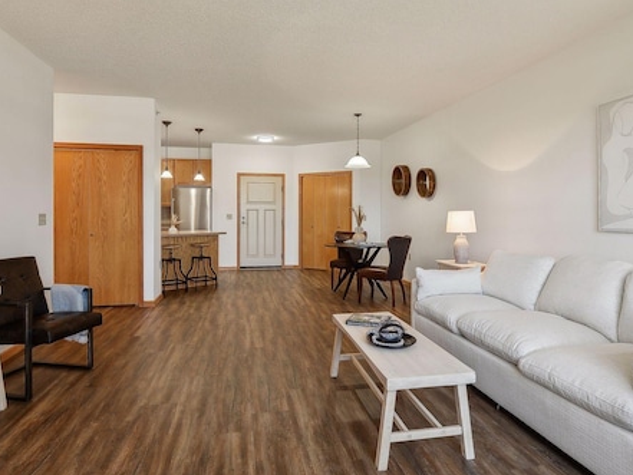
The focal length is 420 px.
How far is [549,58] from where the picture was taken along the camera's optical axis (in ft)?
11.9

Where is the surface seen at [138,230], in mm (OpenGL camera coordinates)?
(-2141, 98, -5054)

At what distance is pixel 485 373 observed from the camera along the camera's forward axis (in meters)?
2.60

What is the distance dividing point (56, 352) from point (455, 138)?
191 inches

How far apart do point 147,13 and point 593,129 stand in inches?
136

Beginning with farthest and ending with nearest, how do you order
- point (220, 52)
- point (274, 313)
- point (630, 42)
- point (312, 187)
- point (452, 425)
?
point (312, 187)
point (274, 313)
point (220, 52)
point (630, 42)
point (452, 425)

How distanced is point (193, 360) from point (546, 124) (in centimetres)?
366

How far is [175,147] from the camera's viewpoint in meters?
8.81

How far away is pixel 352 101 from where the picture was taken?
5170 mm

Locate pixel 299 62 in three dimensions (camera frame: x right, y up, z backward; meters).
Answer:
(-0.16, 1.64, -3.80)

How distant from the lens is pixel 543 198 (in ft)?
12.4

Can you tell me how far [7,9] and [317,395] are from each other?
3396mm

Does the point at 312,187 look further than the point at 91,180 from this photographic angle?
Yes

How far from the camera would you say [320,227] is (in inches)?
331

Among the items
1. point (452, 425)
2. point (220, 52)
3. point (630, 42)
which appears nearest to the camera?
point (452, 425)

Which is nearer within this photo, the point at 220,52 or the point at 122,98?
the point at 220,52

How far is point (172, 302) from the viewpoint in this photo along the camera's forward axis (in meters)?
5.49

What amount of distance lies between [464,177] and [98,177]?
4.43 meters

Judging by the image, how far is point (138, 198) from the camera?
5039 mm

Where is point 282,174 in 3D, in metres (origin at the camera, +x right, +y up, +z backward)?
(-0.71, 1.32, -8.57)

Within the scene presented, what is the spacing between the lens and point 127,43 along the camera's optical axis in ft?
11.1

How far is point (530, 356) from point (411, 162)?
4.81 m

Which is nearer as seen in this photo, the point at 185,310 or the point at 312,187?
the point at 185,310
